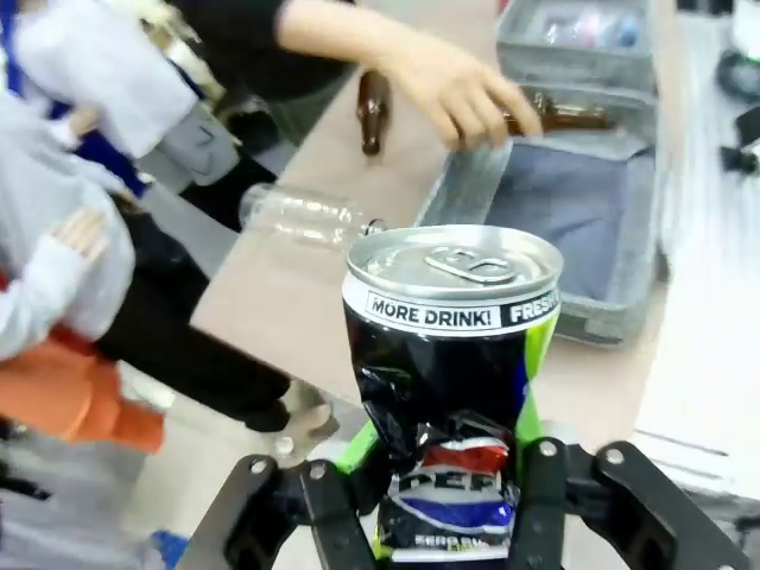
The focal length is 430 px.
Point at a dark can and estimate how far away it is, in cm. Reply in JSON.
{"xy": [453, 305], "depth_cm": 9.5}
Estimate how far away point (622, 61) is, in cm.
41.8
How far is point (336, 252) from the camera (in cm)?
55.5
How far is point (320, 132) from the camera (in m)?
0.707
